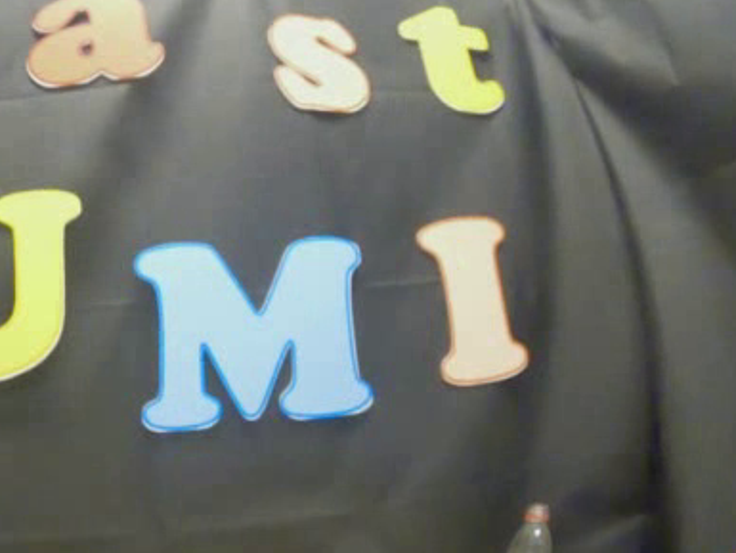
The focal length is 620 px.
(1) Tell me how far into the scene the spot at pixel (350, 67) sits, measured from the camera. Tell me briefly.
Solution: Close to 122.5 cm.
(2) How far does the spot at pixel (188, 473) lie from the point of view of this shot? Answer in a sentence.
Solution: It's roughly 91.4 cm from the lens.
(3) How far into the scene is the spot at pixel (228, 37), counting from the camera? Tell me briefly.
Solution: Close to 113.5 cm.
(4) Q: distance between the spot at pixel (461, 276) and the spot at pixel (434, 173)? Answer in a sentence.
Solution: It comes to 23.1 cm.
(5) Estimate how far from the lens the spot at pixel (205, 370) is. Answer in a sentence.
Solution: Its depth is about 95.6 cm.
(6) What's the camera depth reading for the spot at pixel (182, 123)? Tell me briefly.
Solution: Around 103.7 cm.
